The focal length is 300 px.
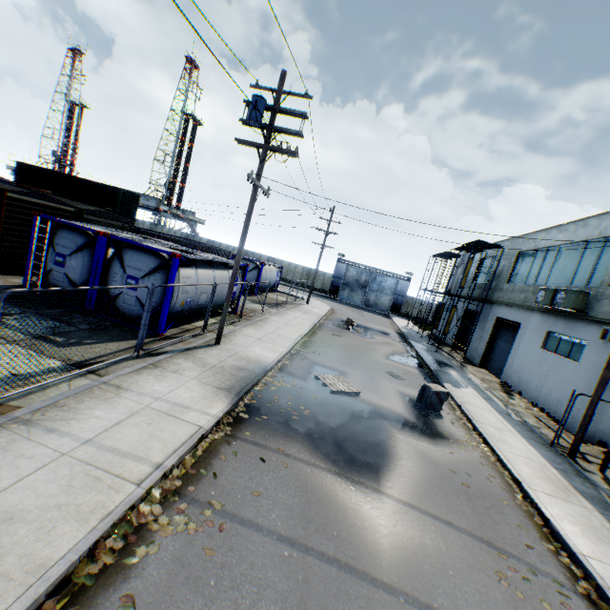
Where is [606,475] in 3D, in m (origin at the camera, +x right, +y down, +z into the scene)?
(9.73, 5.49, 9.84)

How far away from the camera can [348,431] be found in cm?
842

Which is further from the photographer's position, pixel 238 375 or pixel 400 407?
pixel 400 407

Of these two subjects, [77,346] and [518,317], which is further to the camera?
[518,317]

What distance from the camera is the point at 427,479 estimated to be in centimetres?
721

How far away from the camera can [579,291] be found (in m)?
13.6

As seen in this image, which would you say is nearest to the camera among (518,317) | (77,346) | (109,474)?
(109,474)

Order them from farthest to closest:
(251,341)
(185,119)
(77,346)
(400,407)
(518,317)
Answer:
(185,119) > (518,317) > (251,341) > (400,407) > (77,346)

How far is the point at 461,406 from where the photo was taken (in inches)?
496

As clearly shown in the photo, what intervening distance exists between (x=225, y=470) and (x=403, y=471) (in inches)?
167

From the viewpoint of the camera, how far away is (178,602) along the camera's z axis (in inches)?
138

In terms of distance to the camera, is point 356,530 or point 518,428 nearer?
point 356,530

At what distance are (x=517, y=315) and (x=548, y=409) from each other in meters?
7.06

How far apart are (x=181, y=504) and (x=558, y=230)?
22.3 metres

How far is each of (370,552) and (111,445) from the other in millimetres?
4645

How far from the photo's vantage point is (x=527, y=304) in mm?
18484

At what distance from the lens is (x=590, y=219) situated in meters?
15.2

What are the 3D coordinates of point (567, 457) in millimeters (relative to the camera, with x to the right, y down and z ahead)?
(8973, 5195, 10422)

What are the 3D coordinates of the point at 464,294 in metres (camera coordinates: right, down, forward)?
(15.55, -0.97, 29.70)

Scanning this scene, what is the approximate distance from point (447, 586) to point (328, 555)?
188cm

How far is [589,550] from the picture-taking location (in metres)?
6.03

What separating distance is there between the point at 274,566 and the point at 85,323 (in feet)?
31.6

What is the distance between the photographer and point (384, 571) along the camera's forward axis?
459 centimetres
